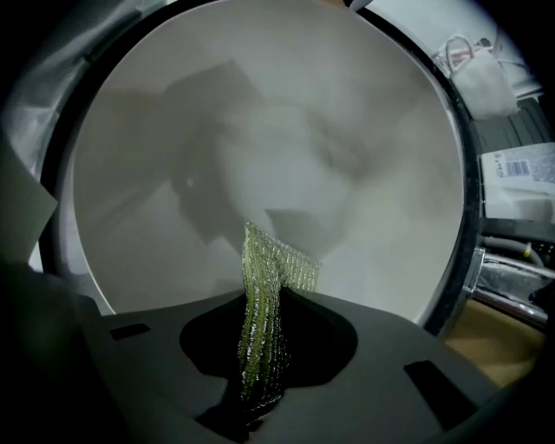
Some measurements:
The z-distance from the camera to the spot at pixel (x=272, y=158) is 12 centimeters.
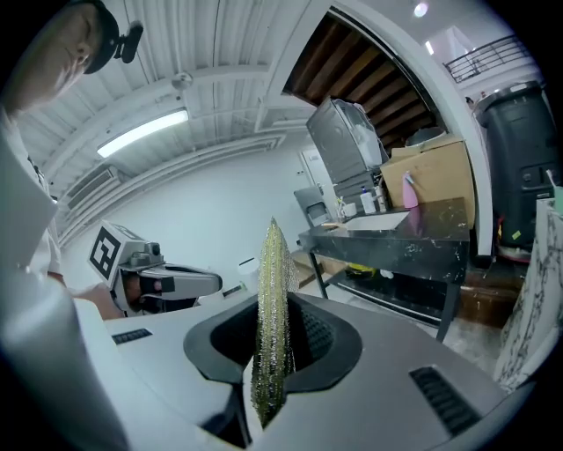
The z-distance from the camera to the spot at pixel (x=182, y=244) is 211 centimeters.
